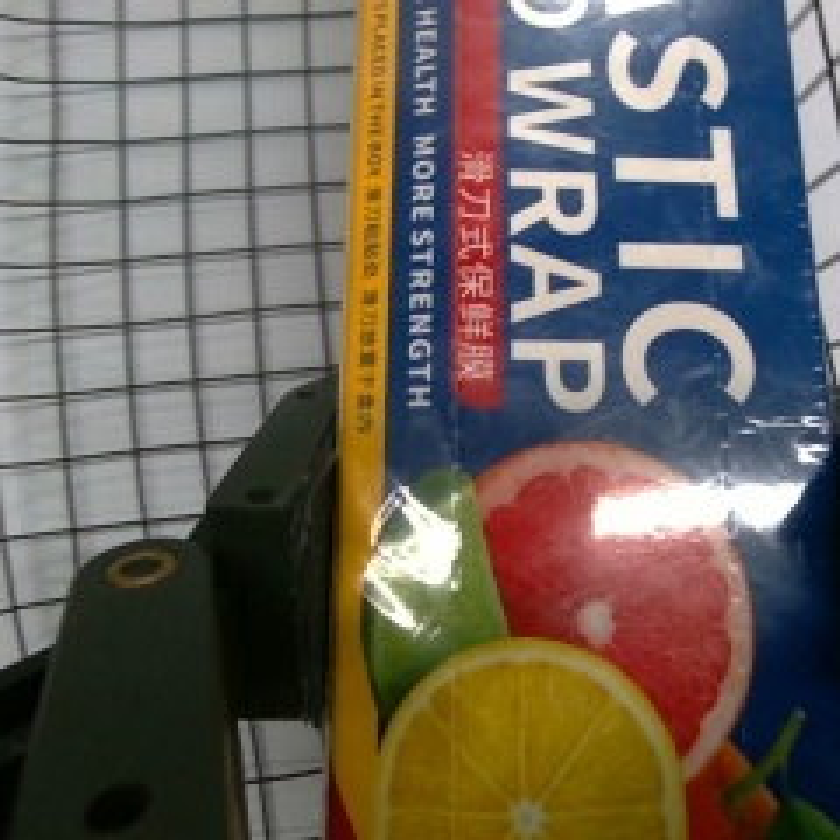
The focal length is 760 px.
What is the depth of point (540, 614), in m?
0.077
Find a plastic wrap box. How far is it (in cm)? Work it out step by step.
Location: (589, 439)
Endpoints: (341, 420), (831, 420)
Size in the image = 831 - 341 = 490 px
Actual size: about 5.3 cm
Depth = focal length * actual size / size in the image = 760 * 5.3 / 490 = 8.2 cm
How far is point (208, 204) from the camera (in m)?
0.164
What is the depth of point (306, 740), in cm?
15.3
